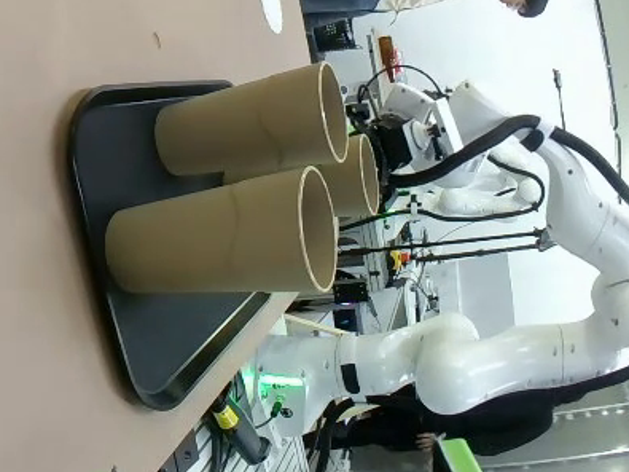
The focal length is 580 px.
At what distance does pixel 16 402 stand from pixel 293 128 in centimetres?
28.9

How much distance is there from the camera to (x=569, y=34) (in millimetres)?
3204

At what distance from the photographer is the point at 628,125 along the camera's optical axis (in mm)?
4136

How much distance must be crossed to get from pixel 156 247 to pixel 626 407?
190.47 inches

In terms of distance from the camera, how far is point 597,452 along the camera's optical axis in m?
3.927

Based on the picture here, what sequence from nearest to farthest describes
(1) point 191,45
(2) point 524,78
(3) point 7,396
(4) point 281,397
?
(3) point 7,396, (1) point 191,45, (4) point 281,397, (2) point 524,78

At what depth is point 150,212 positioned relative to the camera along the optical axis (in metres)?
0.405

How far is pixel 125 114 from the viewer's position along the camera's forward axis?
44.9 cm

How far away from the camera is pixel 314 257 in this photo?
16.68 inches

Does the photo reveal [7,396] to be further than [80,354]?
No

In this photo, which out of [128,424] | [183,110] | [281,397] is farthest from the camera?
[281,397]

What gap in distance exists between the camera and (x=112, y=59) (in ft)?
1.437

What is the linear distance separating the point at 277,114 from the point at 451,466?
1.214 ft

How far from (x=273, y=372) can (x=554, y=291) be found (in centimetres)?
292.7

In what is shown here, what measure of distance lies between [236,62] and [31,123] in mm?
403

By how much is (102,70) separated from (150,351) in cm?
23.0

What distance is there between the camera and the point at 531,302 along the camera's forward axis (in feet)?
11.178

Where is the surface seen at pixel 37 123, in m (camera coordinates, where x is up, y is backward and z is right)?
(0.076, -0.348, -0.182)

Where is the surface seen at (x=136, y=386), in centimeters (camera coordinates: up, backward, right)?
(-11.2, -40.5, -13.2)

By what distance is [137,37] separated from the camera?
1.568 ft

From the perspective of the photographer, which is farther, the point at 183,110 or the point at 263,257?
the point at 183,110

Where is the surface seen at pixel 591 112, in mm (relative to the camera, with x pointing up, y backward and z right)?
(803, -3404, 1798)

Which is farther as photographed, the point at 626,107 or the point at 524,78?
the point at 626,107
